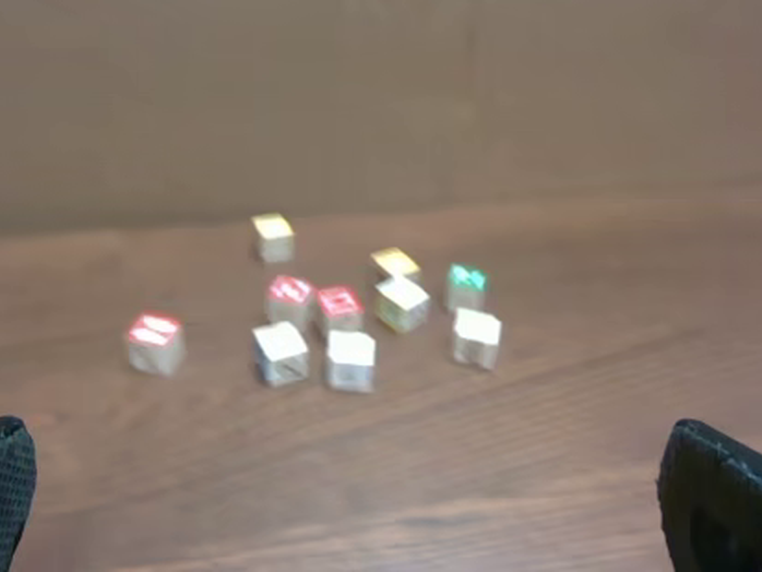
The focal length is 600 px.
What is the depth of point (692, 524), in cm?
8.2
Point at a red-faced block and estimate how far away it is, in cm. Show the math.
Location: (288, 294)
Edge pixels: (266, 297), (311, 307)
Apparent size = sqrt((311 - 266)^2 + (307 - 297)^2) = 46 px
Actual size: about 3.8 cm
Depth = focal length * actual size / apparent size = 600 * 3.8 / 46 = 49.6 cm
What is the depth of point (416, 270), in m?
0.54
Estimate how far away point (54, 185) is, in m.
0.61
